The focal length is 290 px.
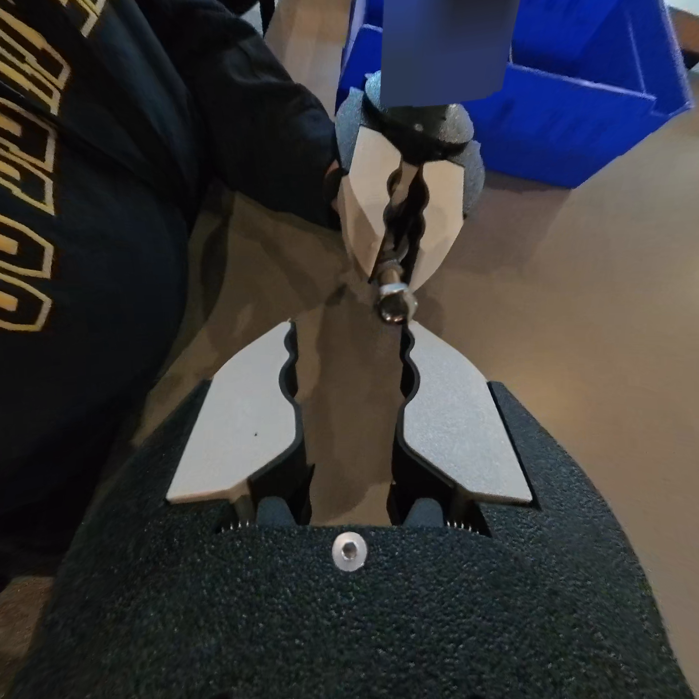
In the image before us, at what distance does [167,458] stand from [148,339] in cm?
15.7

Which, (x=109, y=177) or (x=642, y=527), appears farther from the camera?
(x=642, y=527)

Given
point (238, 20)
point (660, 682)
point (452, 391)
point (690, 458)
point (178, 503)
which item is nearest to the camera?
point (660, 682)

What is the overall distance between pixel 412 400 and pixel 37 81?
8.86 inches

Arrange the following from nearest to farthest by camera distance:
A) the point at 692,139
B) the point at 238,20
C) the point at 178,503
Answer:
1. the point at 178,503
2. the point at 238,20
3. the point at 692,139

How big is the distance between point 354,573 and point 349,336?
0.719 ft

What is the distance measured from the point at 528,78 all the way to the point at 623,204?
219mm

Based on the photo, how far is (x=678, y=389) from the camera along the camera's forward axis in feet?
0.945

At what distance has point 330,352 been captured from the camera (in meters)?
0.254

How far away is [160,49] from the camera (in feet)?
0.649

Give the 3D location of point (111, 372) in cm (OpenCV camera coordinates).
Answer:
(-14.2, 1.4, 17.5)

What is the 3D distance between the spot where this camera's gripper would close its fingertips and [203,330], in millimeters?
160

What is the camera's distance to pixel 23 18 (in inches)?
5.33

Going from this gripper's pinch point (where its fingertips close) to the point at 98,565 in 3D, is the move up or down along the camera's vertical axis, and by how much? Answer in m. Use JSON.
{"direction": "down", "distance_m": 0.048}

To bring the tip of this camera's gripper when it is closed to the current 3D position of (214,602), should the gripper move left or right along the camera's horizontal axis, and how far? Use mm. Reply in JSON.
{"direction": "left", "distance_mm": 19}

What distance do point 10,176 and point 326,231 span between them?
0.673 feet

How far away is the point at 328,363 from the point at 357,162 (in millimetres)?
149

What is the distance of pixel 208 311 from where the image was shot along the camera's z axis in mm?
251

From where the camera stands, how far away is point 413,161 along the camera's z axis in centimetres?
18.3

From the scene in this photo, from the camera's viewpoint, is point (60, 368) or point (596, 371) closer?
point (60, 368)

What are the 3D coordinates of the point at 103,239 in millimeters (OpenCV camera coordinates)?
(-131, -58, 156)

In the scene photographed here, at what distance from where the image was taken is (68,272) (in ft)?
0.465

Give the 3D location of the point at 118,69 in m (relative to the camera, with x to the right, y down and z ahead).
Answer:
(-0.133, -0.161, 0.169)

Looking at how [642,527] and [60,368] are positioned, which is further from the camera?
[642,527]

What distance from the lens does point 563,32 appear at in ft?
1.149

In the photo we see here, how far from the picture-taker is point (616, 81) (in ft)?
1.008

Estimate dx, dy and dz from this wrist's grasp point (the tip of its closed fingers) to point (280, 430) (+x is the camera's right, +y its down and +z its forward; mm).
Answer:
(-17, 31, -68)
